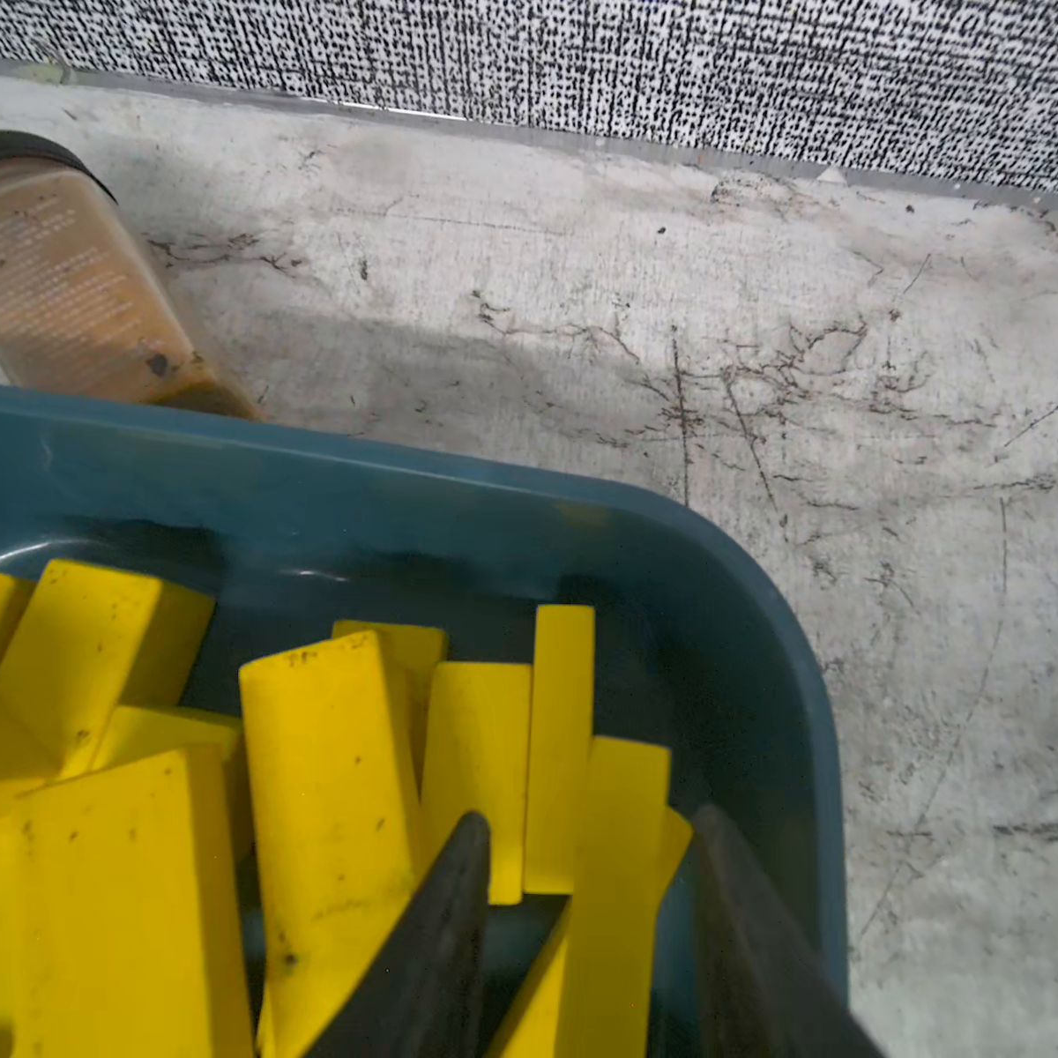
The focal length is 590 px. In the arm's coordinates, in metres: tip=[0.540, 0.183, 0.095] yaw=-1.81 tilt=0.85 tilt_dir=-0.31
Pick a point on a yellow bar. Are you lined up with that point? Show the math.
Yellow bar: at (559, 747)
Spot straight below the gripper: (580, 828)
Error right in the image ~ -0.005 m
Error up in the image ~ 0.016 m
Image right, in the arm's axes = (cos(yaw), sin(yaw)) = (cos(-1.81), sin(-1.81)) = (-0.237, -0.972)
Image up, in the arm's axes = (-sin(yaw), cos(yaw)) = (0.972, -0.237)
Move = error right * image right + error up * image up = -0.005 * (-0.237, -0.972) + 0.016 * (0.972, -0.237) = (0.017, 0.001) m
Goal = tip + move = (0.540, 0.183) + (0.017, 0.001) = (0.557, 0.184) m
Length of the move = sqrt(0.017**2 + 0.001**2) = 0.017 m
Lined up (within 0.02 m)? 0.017 < 0.02, so yes
